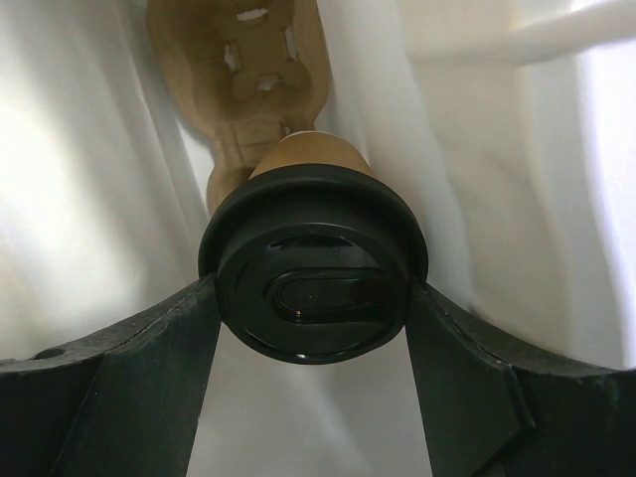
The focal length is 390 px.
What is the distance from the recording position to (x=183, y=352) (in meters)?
0.110

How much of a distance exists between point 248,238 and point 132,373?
0.179 ft

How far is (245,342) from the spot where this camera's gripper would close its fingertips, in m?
0.034

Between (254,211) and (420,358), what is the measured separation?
0.071 metres

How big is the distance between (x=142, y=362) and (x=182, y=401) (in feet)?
0.098

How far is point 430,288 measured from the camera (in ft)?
0.417

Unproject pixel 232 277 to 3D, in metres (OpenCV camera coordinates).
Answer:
(-0.032, 0.014, 0.134)

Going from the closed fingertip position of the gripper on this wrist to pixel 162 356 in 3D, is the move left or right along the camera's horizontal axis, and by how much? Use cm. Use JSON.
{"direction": "left", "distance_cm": 3.5}

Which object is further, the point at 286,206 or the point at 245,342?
the point at 245,342

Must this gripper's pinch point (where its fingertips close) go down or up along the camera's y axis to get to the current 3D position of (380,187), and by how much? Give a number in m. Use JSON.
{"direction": "up", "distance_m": 0.035}

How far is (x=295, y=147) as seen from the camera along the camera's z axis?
0.171 metres

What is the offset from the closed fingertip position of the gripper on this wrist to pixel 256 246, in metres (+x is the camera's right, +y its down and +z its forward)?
(-0.017, -0.015, -0.023)

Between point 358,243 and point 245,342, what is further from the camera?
point 245,342

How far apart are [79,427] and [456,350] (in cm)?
7.5

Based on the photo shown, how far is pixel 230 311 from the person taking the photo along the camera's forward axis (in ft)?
0.467

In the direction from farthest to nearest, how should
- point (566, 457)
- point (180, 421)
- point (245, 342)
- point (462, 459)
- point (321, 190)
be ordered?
point (245, 342), point (321, 190), point (180, 421), point (462, 459), point (566, 457)

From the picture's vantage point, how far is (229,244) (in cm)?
13.3

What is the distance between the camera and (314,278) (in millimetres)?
133

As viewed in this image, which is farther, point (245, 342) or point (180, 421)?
point (245, 342)

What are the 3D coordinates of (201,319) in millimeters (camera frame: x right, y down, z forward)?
(-40, 27, 124)

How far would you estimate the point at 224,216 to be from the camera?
0.436 ft

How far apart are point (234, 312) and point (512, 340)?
3.71 inches

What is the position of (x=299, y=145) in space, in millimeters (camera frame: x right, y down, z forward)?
(-12, -40, 174)

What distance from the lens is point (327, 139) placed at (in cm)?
18.7

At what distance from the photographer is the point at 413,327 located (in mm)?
131

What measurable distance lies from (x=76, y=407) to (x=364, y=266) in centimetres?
8.9

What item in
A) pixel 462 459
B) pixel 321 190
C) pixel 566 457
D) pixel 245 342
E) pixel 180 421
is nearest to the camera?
pixel 566 457
